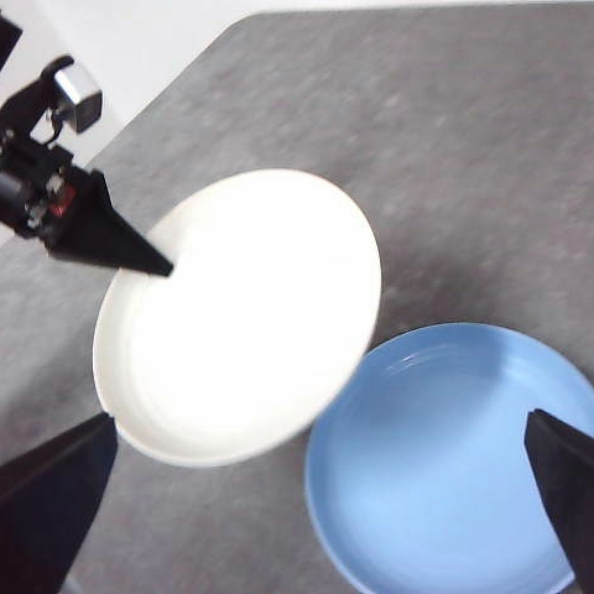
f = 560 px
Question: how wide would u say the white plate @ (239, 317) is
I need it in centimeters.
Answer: 19.4 centimetres

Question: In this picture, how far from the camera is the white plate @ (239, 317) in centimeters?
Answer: 36.6 centimetres

